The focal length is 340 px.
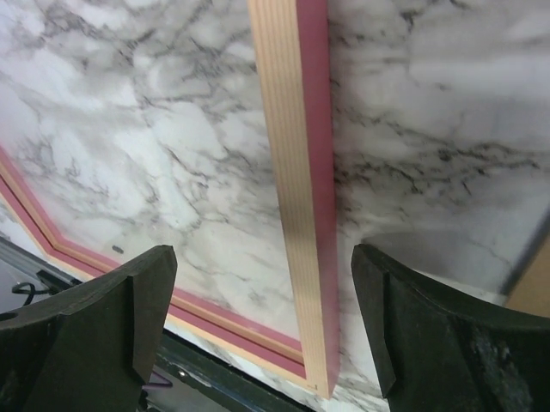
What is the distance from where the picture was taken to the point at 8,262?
609mm

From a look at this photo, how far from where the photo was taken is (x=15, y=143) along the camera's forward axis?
0.276 m

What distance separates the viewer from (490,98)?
9.3 cm

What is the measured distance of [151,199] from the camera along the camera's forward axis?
217 mm

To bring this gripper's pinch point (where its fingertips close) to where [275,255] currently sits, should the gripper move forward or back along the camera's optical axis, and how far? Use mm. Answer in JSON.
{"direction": "forward", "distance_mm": 37}

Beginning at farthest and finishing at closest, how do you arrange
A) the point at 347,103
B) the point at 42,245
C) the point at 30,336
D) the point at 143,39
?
the point at 42,245, the point at 143,39, the point at 347,103, the point at 30,336

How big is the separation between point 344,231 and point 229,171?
0.201 feet

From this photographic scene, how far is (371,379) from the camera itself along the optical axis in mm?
216

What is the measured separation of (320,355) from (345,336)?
0.022m

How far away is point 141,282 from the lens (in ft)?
0.361

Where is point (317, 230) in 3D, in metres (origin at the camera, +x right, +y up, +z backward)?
(0.016, -0.009, -0.133)

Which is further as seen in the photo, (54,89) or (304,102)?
(54,89)

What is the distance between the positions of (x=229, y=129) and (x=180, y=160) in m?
0.044

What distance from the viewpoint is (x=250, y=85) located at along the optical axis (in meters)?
0.129

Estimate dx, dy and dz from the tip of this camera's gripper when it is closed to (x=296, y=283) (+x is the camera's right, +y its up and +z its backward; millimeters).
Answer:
(15, -16, -8)

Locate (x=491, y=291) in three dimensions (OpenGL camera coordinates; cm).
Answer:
(8.4, -3.3, -13.0)

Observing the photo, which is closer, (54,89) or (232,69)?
(232,69)

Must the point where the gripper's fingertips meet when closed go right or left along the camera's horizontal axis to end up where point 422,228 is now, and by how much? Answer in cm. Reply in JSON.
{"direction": "right", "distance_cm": 6.2}

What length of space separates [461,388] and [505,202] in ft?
0.221

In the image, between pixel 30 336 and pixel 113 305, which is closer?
pixel 30 336

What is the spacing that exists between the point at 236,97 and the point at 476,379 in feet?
0.390

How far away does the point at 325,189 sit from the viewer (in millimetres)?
130

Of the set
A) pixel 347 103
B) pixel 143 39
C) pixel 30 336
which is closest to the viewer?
pixel 30 336

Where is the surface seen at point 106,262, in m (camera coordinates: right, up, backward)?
(-0.170, -0.054, -0.333)

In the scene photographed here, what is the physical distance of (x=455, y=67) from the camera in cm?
9.2

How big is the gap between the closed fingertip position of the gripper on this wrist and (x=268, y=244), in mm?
35
